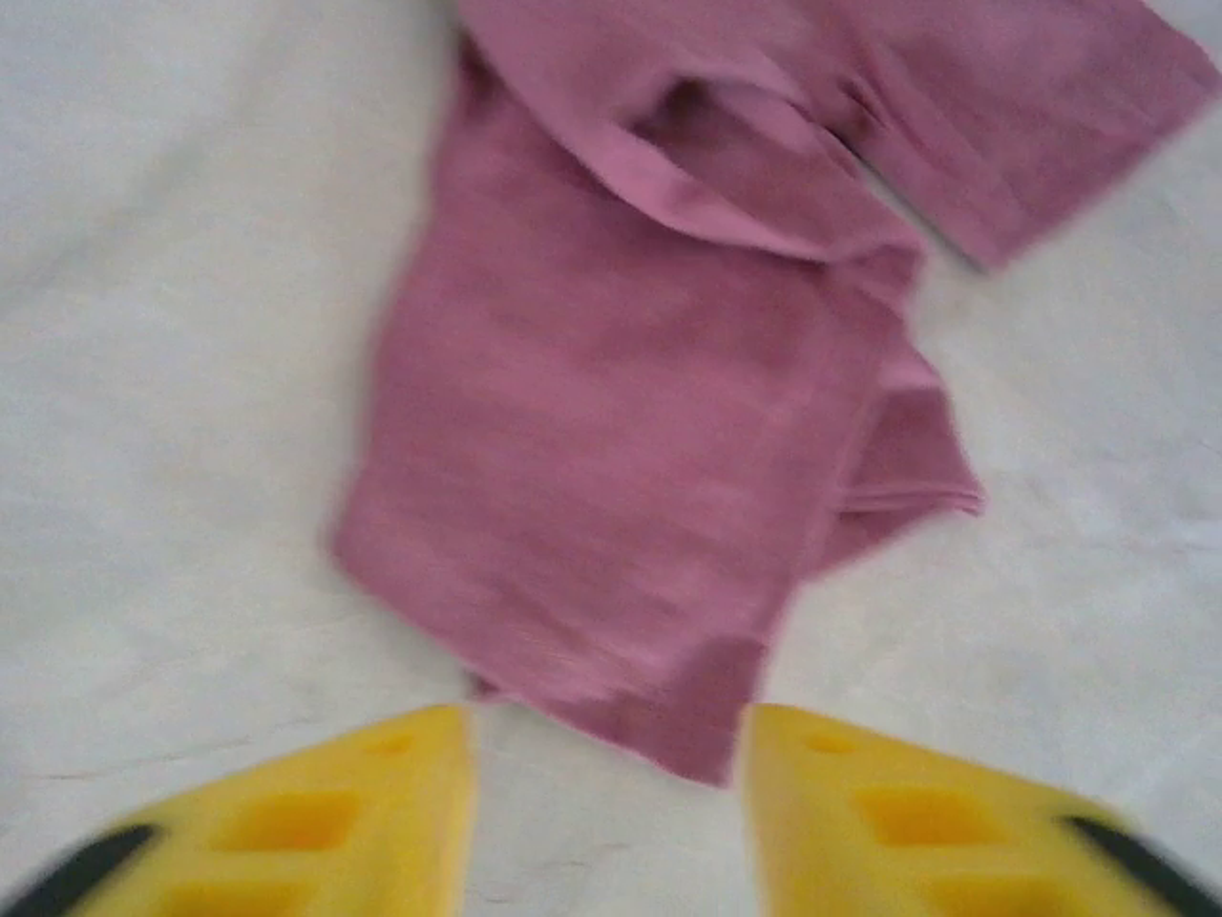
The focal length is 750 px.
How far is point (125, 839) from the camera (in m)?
0.062
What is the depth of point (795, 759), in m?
0.074
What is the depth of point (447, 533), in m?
0.193
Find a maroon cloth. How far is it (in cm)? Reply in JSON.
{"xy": [659, 405], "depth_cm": 20.6}
